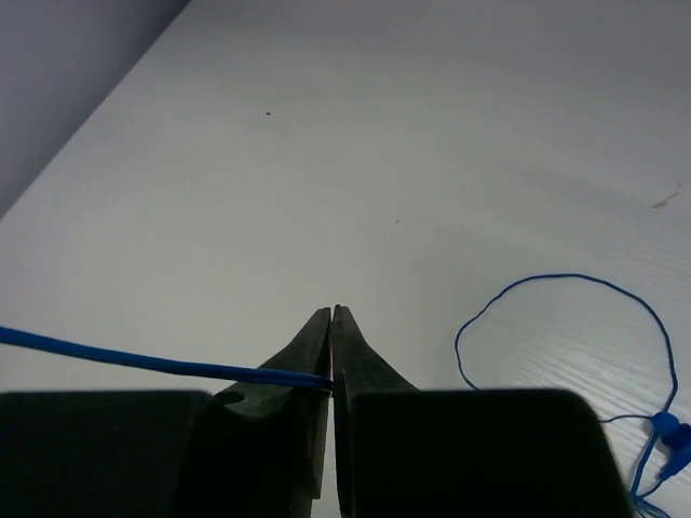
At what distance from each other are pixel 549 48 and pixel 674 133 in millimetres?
129

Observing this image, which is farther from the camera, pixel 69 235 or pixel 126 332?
pixel 69 235

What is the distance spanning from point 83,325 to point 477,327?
0.36 meters

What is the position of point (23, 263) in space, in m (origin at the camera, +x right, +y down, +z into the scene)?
(-0.367, 0.002, 0.477)

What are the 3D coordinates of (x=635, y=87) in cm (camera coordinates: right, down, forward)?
(21.7, -13.2, 31.8)

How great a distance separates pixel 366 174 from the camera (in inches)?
14.50

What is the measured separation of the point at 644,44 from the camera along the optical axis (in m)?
0.33

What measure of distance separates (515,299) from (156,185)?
38.0 centimetres

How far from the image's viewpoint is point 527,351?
0.864 ft

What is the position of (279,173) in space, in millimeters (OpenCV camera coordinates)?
(-65, -84, 404)

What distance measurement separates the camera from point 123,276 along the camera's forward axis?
1.356 ft

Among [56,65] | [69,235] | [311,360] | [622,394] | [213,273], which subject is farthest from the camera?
[56,65]

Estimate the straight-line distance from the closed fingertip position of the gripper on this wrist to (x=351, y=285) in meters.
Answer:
0.18

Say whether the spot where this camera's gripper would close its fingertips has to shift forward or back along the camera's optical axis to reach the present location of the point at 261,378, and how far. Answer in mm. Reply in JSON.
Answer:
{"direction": "back", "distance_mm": 63}

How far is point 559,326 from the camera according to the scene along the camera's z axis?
0.864 feet

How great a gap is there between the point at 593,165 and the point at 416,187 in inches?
5.03

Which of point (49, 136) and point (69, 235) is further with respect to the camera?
point (49, 136)

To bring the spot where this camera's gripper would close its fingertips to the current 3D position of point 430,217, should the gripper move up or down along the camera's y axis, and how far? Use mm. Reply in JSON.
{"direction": "up", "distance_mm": 54}

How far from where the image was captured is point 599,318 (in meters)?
0.26

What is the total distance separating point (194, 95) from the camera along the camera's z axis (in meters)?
0.51

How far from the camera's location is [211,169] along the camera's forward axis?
1.441ft

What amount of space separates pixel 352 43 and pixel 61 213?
38.7 centimetres

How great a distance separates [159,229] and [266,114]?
162 millimetres

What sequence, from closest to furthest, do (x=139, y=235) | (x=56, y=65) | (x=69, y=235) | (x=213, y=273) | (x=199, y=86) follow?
(x=213, y=273), (x=139, y=235), (x=69, y=235), (x=199, y=86), (x=56, y=65)

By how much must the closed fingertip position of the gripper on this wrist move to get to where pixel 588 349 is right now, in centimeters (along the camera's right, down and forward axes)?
(14.9, 3.3, 10.3)

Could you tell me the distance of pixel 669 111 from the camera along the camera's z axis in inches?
11.85

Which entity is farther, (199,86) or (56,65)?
(56,65)
